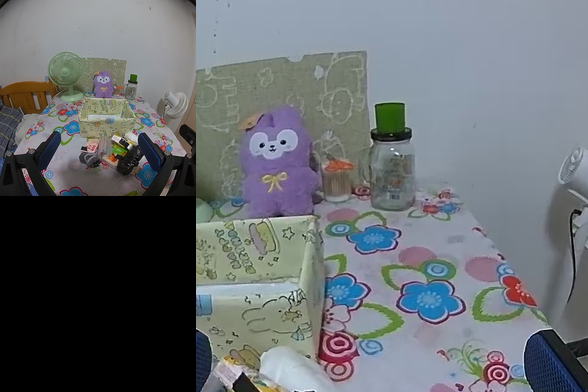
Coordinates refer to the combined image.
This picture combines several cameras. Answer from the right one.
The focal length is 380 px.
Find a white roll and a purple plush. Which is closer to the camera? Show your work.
White roll: pixel (308, 381), depth ≈ 27.7 cm
Purple plush: pixel (278, 166), depth ≈ 66.0 cm
Comparison: 27.7 < 66.0
Closer to the camera: white roll
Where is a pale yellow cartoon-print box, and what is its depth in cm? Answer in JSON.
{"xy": [223, 302], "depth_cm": 30.9}
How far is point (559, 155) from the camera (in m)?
0.831
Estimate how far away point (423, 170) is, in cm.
81.9
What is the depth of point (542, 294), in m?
1.012
